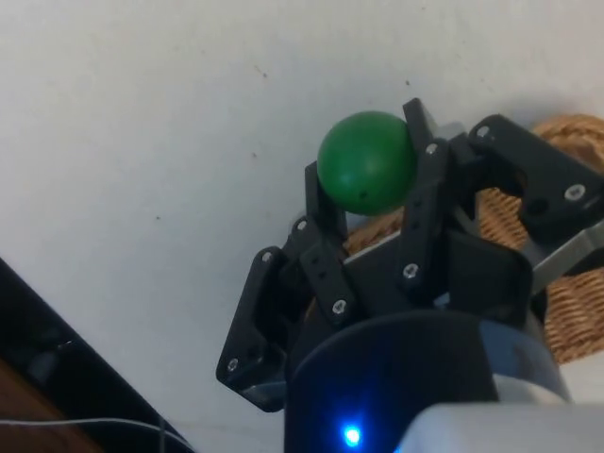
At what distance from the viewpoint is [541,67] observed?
36.2 centimetres

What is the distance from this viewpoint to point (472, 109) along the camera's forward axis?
38.7 centimetres

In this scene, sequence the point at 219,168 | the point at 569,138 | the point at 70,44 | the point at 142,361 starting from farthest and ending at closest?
1. the point at 142,361
2. the point at 219,168
3. the point at 70,44
4. the point at 569,138

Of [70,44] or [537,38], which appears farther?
[70,44]

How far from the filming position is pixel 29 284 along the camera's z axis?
0.579 meters

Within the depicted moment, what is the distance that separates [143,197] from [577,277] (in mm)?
355

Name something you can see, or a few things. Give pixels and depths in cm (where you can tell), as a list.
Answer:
- ball (367, 161)
- basket (566, 302): 45.5 cm

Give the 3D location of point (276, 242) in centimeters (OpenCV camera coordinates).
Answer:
(-2.3, 0.5, 49.1)

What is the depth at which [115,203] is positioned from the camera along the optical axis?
1.610 feet

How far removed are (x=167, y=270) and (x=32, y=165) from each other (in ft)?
0.472

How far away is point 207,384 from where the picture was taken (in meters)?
0.643

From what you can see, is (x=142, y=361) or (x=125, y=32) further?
(x=142, y=361)

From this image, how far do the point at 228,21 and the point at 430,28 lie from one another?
12.9 cm

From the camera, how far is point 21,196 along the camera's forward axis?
0.502 meters

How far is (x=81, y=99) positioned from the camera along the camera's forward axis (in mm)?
430

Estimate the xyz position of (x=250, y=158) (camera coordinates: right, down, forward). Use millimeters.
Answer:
(-41, -60, 439)

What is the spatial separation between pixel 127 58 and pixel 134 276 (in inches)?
8.66

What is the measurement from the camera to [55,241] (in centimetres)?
53.2
